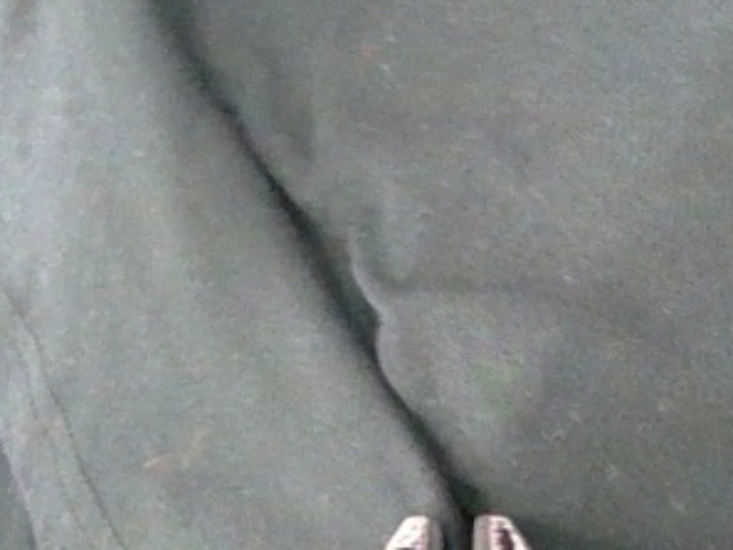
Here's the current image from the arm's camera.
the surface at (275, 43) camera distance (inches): 8
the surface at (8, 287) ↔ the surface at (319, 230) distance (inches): 4
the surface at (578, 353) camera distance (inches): 5
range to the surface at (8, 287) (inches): 9
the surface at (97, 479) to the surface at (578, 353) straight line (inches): 4
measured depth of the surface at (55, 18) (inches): 10
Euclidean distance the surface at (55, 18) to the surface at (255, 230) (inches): 4
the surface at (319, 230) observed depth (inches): 7
